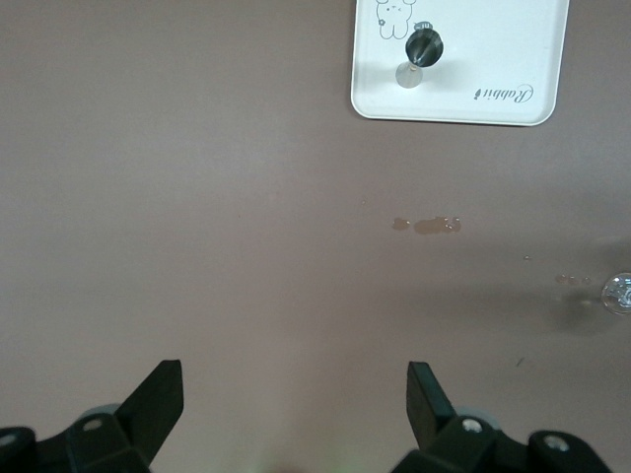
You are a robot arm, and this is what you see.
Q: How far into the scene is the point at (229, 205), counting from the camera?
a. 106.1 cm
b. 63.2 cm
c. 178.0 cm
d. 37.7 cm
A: b
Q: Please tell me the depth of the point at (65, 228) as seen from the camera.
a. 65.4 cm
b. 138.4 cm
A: a
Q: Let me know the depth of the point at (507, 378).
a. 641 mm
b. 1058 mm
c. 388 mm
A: a
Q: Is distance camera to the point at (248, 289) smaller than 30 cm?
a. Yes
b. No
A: b
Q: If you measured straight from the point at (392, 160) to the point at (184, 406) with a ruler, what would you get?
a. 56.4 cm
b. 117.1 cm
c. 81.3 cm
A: a
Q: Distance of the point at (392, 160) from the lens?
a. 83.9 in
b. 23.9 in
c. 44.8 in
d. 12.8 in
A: b
